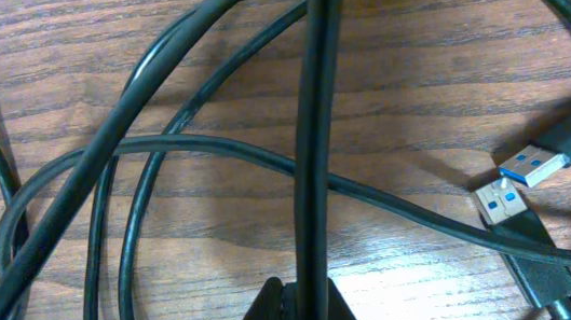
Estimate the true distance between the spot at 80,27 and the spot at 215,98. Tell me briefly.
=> Somewhere around 5.5 cm.
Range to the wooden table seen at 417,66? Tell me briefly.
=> Close to 11.3 cm.
